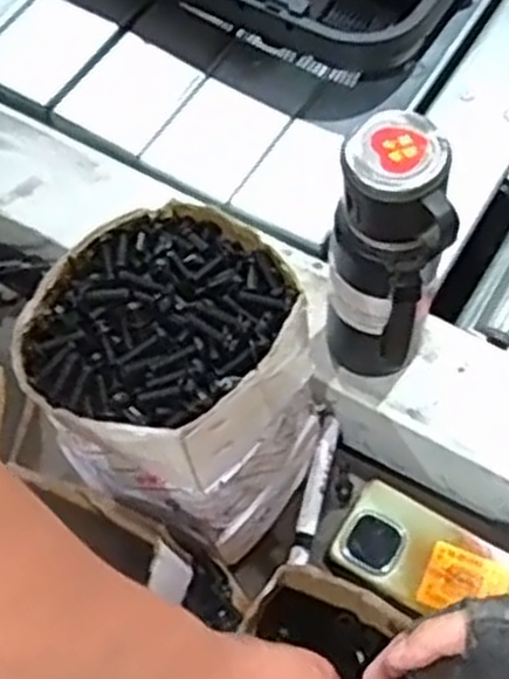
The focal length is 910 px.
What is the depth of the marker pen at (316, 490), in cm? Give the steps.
Edges: (333, 416), (296, 565)
True span parallel to the image plane ≈ 12.4 cm
Apparent span = √((333 − 296)² + (565 − 416)²) = 154 px
Distance from the camera = focal length × true span ÷ apparent span = 910 × 12.4 ÷ 154 = 73.3 cm
